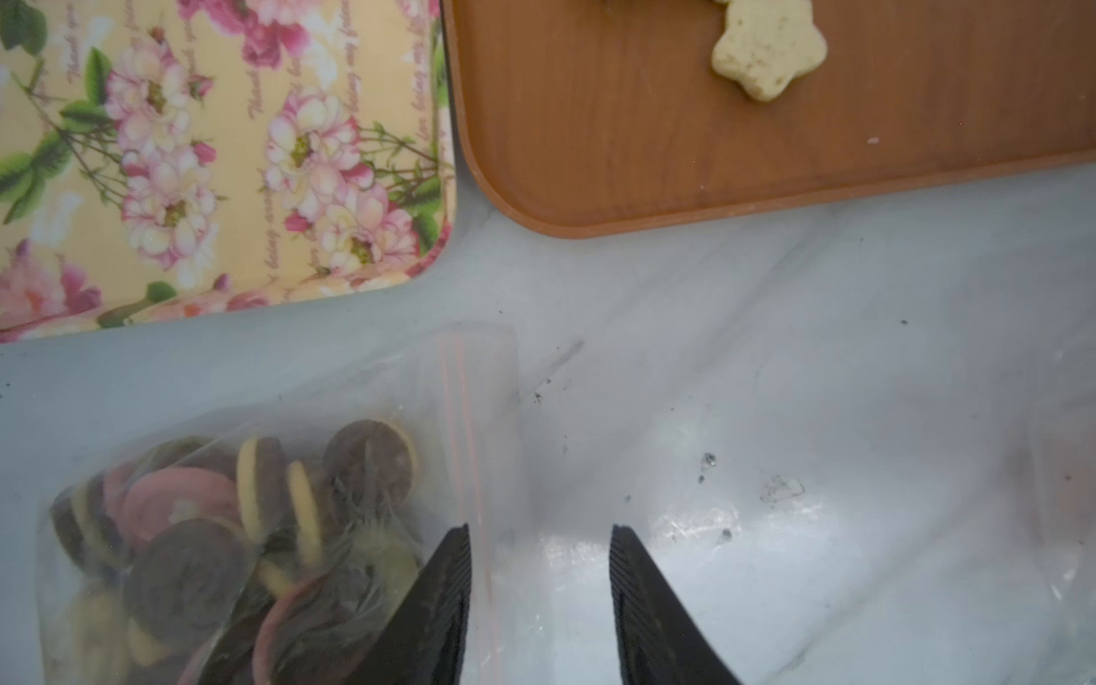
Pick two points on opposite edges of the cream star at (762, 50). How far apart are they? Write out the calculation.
True span: about 3.2 cm
Edges: (713, 50), (826, 50)
Apparent span = 826 - 713 = 113 px
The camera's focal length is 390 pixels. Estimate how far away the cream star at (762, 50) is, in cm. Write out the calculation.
Distance = focal length * true span / apparent span = 390 * 3.2 / 113 = 11.0 cm
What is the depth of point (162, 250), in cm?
13.6
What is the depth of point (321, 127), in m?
0.13
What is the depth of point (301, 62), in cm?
13.1
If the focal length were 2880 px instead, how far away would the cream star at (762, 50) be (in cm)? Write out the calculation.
Distance = focal length * true span / apparent span = 2880 * 3.2 / 113 = 81.6 cm
